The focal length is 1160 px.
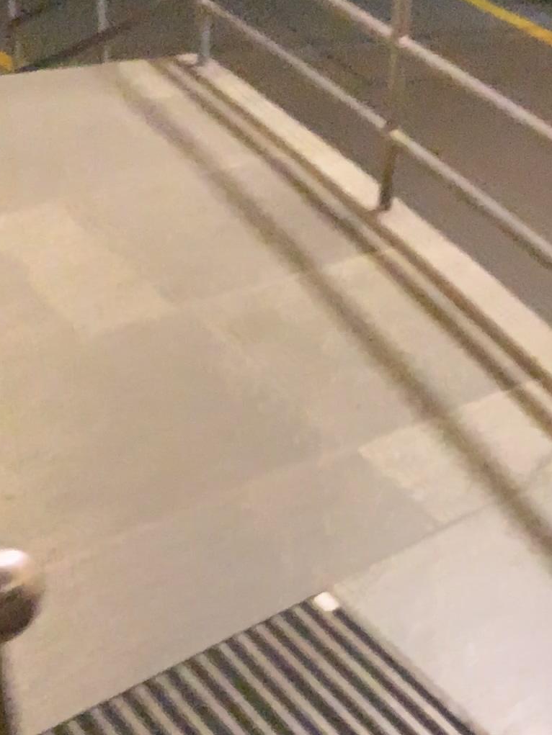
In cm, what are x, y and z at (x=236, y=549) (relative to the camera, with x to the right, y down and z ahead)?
(-7, 33, 209)

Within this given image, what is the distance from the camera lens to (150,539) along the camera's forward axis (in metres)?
2.11

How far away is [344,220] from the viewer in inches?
130

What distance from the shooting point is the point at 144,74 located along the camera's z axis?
4.28m

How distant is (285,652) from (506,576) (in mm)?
436

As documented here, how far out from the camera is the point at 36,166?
3.56 m

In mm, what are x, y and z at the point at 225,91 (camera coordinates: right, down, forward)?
(-173, -965, 4121)

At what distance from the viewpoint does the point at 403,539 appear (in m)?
2.12

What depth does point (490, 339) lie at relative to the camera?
2.74m

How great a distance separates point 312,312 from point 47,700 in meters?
1.31

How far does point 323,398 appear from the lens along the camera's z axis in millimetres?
2518

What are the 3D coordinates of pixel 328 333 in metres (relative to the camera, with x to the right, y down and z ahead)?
(0.13, -0.08, 2.75)

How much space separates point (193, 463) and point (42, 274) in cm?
89

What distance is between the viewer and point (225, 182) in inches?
138

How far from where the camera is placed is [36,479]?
2226mm
